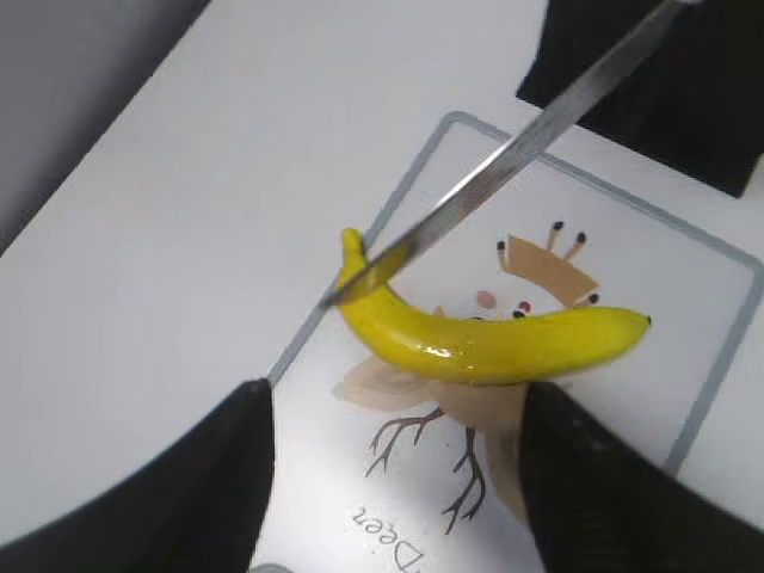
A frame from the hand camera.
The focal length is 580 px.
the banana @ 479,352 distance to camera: 31.4 cm
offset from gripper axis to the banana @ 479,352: right by 4.7 cm / down by 8.0 cm
